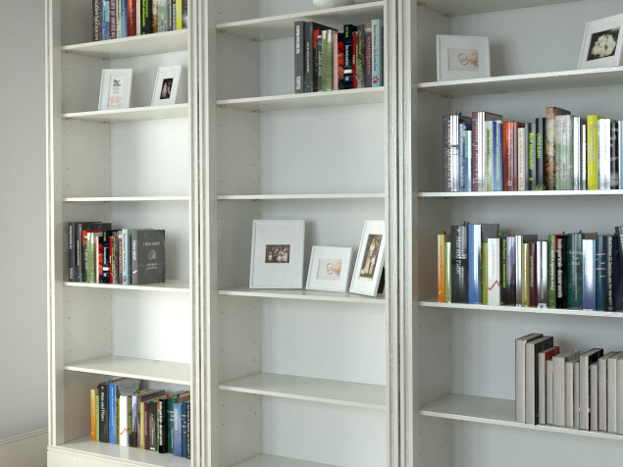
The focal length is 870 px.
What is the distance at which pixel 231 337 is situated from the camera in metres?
3.91

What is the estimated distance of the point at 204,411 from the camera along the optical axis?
3.79m

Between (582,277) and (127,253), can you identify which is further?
(127,253)

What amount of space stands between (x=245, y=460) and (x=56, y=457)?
3.22 feet

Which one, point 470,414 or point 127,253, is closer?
point 470,414

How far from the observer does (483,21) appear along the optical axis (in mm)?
3410

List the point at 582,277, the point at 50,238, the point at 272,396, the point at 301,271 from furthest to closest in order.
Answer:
1. the point at 50,238
2. the point at 272,396
3. the point at 301,271
4. the point at 582,277

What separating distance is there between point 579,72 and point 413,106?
62 centimetres

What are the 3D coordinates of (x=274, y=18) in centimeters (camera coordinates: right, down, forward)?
(-15, -89, 358)

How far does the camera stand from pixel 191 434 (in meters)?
3.83

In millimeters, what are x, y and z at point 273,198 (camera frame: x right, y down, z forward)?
(-157, -145, 3642)

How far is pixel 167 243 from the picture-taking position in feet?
14.4

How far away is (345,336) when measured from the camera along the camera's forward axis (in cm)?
382

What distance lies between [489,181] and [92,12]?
2.31 m

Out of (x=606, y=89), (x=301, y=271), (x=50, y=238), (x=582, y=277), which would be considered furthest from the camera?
(x=50, y=238)

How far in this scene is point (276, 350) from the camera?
404 cm

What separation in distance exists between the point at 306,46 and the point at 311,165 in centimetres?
60

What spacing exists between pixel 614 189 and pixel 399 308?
91 centimetres

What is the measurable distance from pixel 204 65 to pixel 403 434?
174 centimetres

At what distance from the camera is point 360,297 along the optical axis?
3405 millimetres

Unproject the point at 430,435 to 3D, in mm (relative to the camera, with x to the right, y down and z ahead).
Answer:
(463, 785, 3383)

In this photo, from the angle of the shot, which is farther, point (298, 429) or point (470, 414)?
point (298, 429)

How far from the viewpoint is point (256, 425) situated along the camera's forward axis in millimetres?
4066
